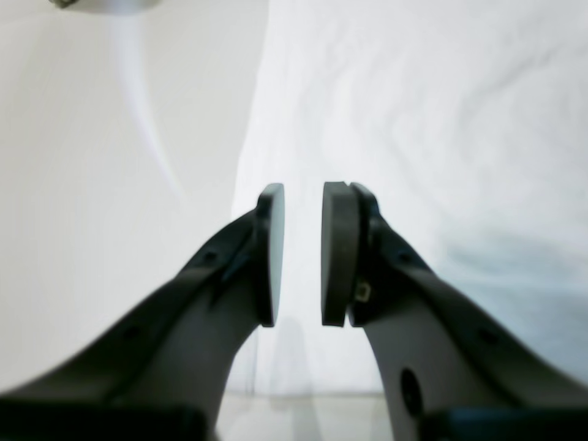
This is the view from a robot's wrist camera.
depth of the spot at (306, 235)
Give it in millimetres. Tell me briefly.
The range from the camera to the spot at (306, 235) is 223 mm.
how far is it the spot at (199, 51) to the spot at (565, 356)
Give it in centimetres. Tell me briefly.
The distance of the spot at (199, 51) from the spot at (565, 356) is about 36.6 cm.
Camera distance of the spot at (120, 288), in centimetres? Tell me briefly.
The z-distance from the camera to the spot at (120, 288) is 23.6 cm.
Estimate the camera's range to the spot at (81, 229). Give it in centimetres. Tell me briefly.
Looking through the camera, the spot at (81, 229) is about 26.4 cm away.
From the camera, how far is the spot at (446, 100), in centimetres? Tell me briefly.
Relative to the camera, the spot at (446, 100) sits at a depth of 24.3 cm.
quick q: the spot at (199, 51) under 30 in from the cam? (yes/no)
Yes.
